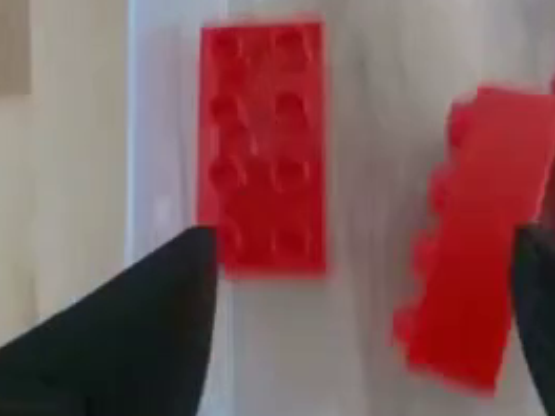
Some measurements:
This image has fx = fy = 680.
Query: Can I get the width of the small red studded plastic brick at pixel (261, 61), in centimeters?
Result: 3.0
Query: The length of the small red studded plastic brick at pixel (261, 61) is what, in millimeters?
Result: 61
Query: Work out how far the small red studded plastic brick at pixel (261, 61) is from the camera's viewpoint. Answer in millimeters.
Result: 166
